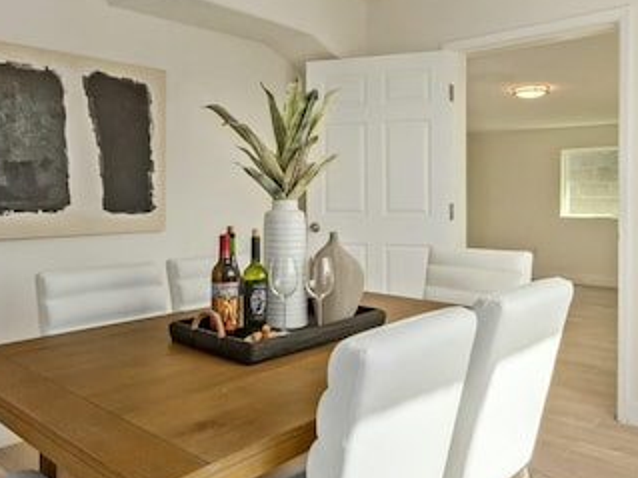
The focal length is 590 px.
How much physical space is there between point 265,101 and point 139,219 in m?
1.34

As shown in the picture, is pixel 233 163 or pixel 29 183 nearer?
pixel 29 183

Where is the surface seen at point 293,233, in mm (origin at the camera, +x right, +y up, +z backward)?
(-82, 22, -1697)

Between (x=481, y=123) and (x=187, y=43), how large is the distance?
5.72 meters

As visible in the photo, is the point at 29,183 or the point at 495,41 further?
the point at 495,41

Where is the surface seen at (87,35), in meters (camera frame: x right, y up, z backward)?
(-1.21, 1.07, -2.88)

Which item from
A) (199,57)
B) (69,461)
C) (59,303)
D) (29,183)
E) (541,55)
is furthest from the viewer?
(541,55)

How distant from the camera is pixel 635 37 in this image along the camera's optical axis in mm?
3097

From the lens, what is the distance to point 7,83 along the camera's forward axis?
2.55 metres

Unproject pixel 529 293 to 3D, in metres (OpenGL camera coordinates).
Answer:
(0.50, -0.12, -1.50)

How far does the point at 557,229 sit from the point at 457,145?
5429 millimetres

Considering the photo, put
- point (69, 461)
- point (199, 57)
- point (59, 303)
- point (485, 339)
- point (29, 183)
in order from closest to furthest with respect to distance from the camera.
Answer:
point (69, 461)
point (485, 339)
point (59, 303)
point (29, 183)
point (199, 57)

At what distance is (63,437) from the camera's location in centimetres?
106

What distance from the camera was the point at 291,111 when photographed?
168 cm

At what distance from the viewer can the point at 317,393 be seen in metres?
1.33

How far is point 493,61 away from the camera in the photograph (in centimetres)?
504

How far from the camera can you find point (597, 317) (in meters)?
5.84

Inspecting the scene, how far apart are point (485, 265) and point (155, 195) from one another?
179cm

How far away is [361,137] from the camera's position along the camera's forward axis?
3864 millimetres

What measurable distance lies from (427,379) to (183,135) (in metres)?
2.61

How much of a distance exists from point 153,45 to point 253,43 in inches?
31.9

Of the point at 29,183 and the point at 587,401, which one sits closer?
the point at 29,183

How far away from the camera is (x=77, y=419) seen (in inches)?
44.5
